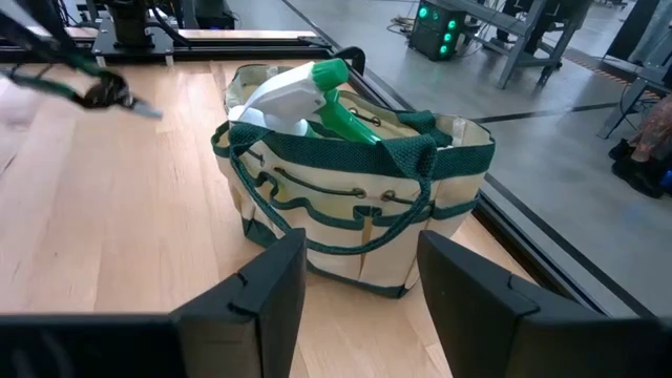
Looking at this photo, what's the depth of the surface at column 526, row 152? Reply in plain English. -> 2.23 metres.
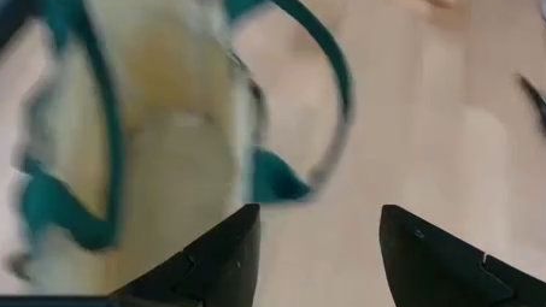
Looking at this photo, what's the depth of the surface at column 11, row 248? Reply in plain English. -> 0.28 metres.
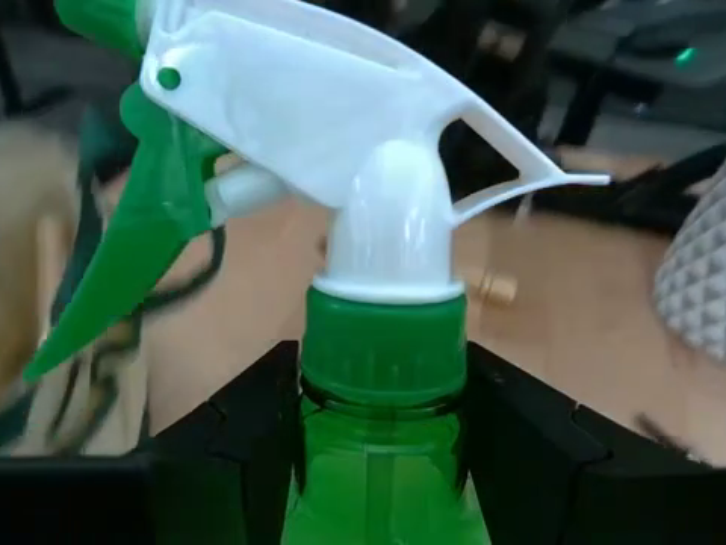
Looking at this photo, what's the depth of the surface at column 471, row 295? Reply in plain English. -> 0.41 metres.
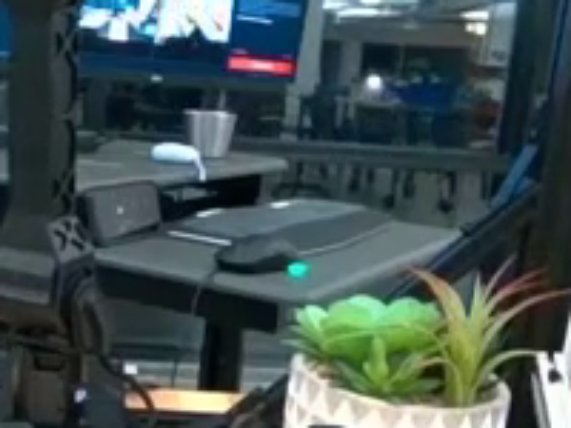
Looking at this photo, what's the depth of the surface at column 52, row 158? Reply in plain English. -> 0.64 metres.
